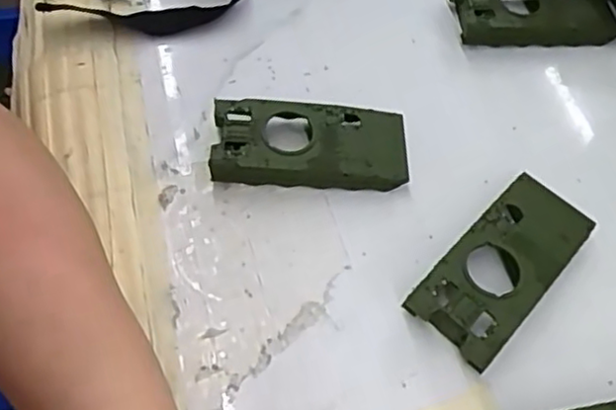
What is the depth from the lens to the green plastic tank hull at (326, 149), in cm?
36.5
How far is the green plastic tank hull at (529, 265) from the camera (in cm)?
33.2
